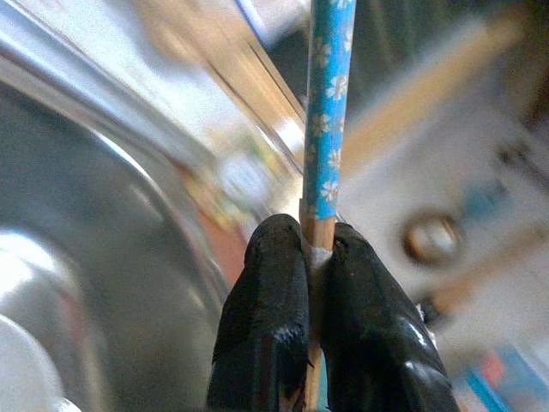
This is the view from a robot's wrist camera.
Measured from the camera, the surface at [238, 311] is 6 cm away.
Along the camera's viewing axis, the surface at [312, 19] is 6 cm out.
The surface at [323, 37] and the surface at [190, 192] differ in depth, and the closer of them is the surface at [323, 37].
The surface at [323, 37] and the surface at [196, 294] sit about 28 cm from each other.
